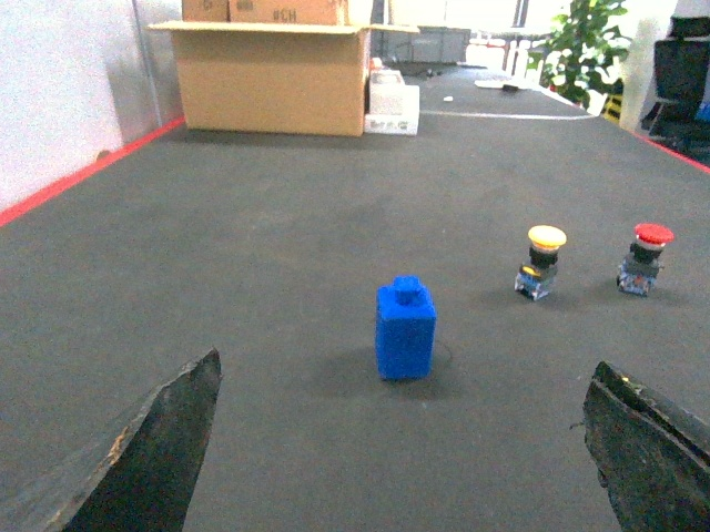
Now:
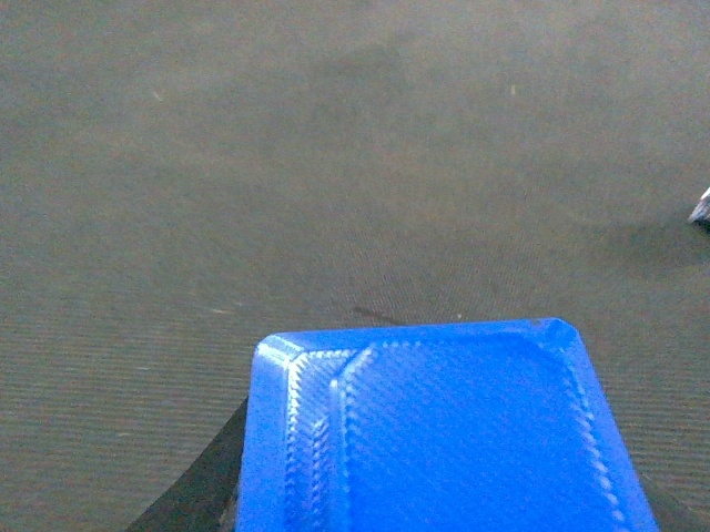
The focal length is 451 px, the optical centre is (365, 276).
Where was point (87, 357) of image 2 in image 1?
[263, 334]
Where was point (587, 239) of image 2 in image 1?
[471, 297]
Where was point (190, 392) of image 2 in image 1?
[310, 345]
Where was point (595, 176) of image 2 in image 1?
[478, 272]
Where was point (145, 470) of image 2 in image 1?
[301, 366]
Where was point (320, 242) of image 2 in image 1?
[353, 296]
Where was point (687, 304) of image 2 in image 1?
[507, 319]
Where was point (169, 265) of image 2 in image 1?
[287, 303]
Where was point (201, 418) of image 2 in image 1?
[317, 352]
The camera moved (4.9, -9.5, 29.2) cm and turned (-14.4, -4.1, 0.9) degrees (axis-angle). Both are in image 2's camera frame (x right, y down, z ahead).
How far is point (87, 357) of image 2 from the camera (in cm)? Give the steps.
In image 1: (263, 334)
Lens distortion: small
Without the rotation = (263, 334) rotated by (14.4, 4.1, -0.9) degrees = (297, 221)
Parallax in x = 297 − 87 = 210 px
Pixels from centre = 297 − 365 = -68 px
Depth = (focal length × move right − pixels from centre × move ahead) ÷ parallax = (451 × 4.9 − (-68) × 29.2) ÷ 210 = (2209.9 − (-1985.6)) ÷ 210 = 4195.5 ÷ 210 = 20.0 cm
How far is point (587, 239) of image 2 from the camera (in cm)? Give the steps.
In image 1: (471, 297)
Lens distortion: small
Without the rotation = (471, 297) rotated by (14.4, 4.1, -0.9) degrees = (508, 180)
Parallax in x = 508 − 587 = -79 px
Pixels from centre = 508 − 365 = 143 px
Depth = (focal length × move right − pixels from centre × move ahead) ÷ parallax = (451 × 4.9 − 143 × 29.2) ÷ (-79) = (2209.9 − 4175.6) ÷ (-79) = -1965.7 ÷ (-79) = 24.9 cm
